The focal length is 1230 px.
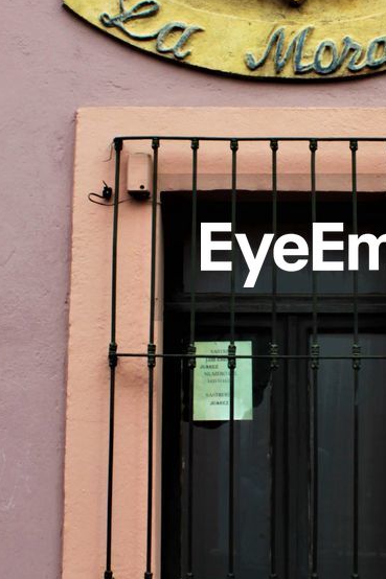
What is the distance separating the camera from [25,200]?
4.08 metres

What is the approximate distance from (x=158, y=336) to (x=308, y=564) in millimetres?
909

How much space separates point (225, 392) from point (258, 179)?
0.72 m

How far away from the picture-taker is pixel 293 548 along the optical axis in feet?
13.5

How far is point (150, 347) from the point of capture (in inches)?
153

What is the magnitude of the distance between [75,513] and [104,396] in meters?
0.38

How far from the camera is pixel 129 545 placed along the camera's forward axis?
155 inches

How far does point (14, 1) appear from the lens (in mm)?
4154

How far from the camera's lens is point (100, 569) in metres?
3.93

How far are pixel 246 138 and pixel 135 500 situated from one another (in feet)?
3.96

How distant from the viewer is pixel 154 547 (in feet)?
13.1

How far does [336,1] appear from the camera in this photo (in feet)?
13.4

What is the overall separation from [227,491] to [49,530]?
1.97 feet

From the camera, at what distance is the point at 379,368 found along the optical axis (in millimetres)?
4140

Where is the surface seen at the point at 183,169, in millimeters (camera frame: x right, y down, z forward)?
(-30, -392, 4030)

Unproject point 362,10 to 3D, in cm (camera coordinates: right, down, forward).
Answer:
(56, -93, 406)

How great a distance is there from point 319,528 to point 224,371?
2.01ft

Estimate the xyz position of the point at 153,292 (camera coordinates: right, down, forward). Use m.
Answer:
(-0.13, 0.01, 3.96)
